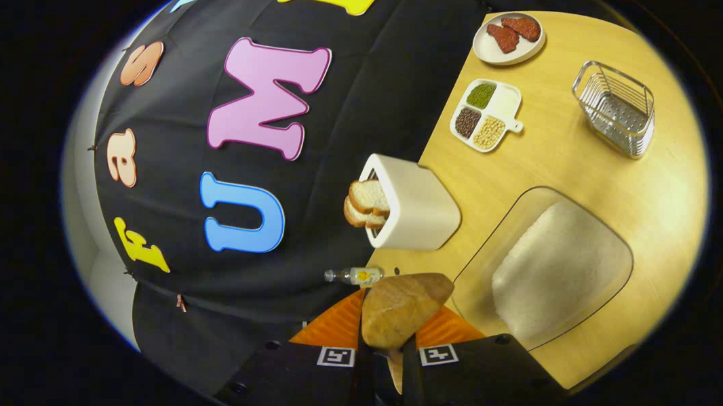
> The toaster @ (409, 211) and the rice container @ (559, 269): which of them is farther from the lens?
The toaster.
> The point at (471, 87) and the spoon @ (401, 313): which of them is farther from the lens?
The point at (471, 87).
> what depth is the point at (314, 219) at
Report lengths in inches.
26.7 inches.
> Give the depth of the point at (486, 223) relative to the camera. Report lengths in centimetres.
34.5 centimetres.
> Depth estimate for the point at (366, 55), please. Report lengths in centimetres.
45.9 centimetres.
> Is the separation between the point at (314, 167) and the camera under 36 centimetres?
No.
